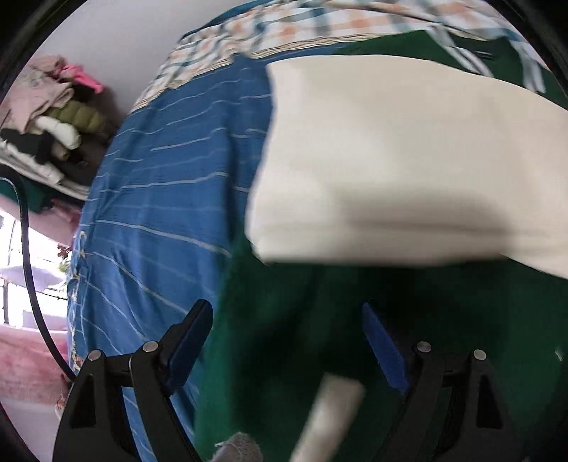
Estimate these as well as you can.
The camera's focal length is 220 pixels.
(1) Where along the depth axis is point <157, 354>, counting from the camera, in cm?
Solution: roughly 6 cm
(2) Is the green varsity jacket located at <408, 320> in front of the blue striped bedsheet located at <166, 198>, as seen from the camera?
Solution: yes
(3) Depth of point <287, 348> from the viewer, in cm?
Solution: roughly 12 cm
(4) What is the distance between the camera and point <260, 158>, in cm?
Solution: roughly 17 cm
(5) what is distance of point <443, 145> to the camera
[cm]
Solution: roughly 11 cm
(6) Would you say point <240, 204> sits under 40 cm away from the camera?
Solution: yes
